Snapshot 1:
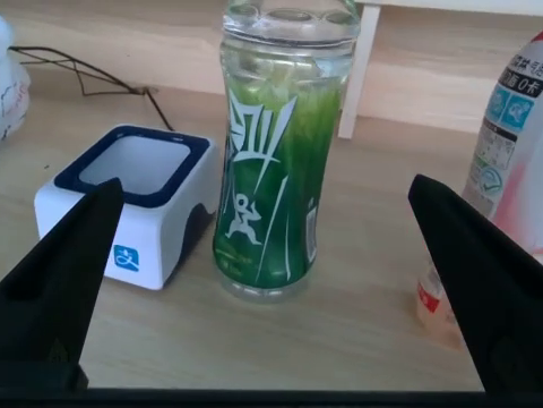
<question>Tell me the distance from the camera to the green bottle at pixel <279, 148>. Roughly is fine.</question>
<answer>Estimated at 0.18 metres.</answer>
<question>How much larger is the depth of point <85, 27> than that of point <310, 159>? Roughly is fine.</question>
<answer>by 0.43 metres</answer>
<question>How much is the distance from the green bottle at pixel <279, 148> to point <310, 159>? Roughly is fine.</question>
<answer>Estimated: 0.02 metres.</answer>
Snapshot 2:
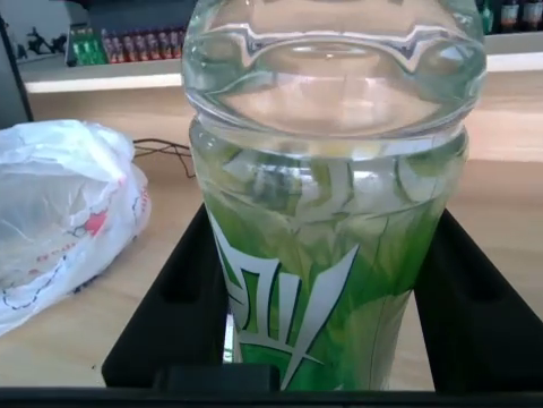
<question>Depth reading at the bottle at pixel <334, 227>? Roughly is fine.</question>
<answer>That's 0.08 metres.</answer>
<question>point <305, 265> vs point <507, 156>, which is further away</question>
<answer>Point <507, 156> is the farther one.</answer>
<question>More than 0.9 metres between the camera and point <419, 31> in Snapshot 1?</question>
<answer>no</answer>
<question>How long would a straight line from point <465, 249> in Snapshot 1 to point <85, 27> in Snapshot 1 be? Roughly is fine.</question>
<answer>0.71 metres or so.</answer>
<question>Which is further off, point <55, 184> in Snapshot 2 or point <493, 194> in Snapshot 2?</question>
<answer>Point <55, 184> in Snapshot 2 lies farther out.</answer>
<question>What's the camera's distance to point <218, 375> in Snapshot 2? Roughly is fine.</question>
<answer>I'd say 0.06 metres.</answer>
